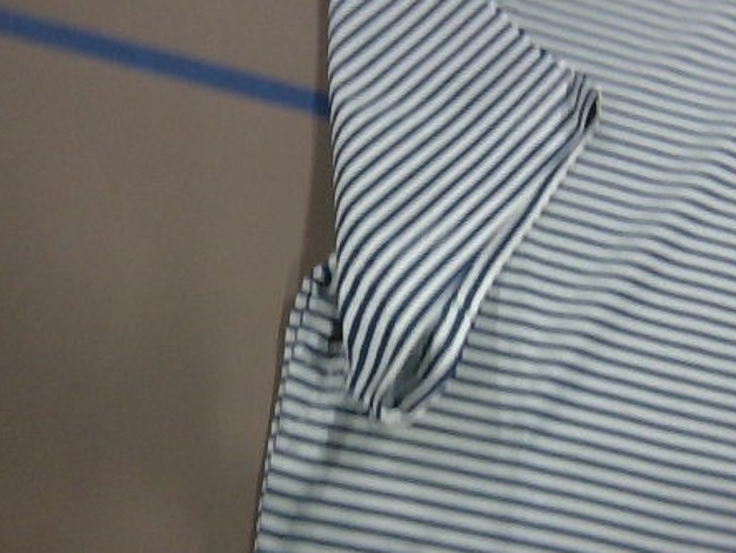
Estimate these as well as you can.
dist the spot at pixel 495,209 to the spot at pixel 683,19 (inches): 5.4
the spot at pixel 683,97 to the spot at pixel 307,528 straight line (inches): 9.3
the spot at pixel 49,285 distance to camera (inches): 10.6
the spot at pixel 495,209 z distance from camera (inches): 11.5
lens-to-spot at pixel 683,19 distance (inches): 13.6
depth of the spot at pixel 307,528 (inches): 10.2
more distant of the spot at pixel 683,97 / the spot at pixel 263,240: spot at pixel 683,97
